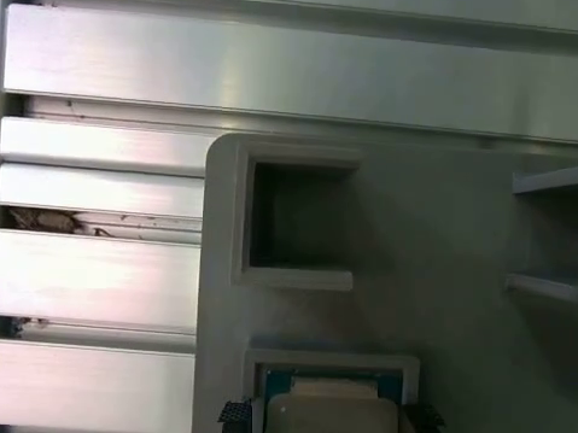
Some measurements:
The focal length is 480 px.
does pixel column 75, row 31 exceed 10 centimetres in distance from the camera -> Yes.
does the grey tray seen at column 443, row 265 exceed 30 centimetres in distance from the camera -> No.
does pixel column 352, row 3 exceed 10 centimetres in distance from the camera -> Yes.
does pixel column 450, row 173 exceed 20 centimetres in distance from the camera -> No.
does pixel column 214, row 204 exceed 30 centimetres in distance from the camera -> No.
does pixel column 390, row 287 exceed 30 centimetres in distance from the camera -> No.
